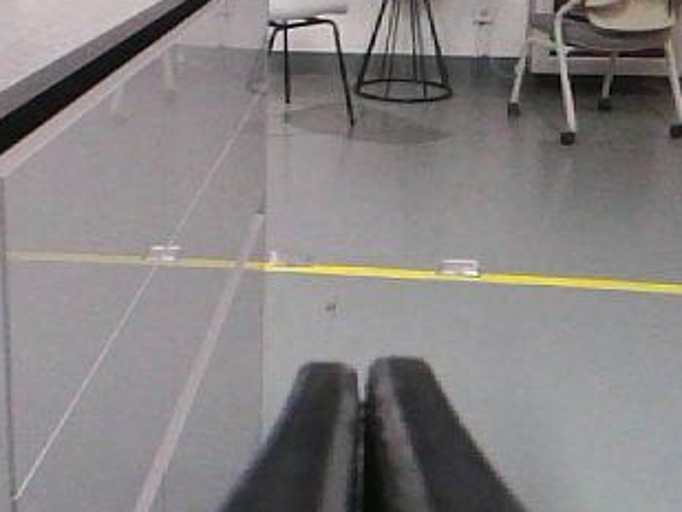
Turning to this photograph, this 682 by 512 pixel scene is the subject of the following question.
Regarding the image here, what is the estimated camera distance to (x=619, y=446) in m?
2.17

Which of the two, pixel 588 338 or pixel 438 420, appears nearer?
pixel 438 420

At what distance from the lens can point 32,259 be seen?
2.120 feet

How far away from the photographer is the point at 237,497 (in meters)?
0.09

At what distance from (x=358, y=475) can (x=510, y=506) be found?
18 mm

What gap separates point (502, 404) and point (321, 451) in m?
2.25

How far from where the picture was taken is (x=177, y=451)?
1.17 m

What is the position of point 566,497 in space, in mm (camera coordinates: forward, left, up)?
(1995, -395, -422)

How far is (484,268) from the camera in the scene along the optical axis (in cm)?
305.8

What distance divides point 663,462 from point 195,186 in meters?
1.31

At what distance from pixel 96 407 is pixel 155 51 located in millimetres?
305

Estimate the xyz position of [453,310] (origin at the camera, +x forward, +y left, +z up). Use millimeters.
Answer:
(2758, -281, -133)

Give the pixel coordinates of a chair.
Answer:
(619, 12)

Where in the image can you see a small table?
(400, 3)

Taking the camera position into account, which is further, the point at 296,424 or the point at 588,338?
the point at 588,338

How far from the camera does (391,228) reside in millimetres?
3346

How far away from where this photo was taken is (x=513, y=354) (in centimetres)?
254.4

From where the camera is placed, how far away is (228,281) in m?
1.48
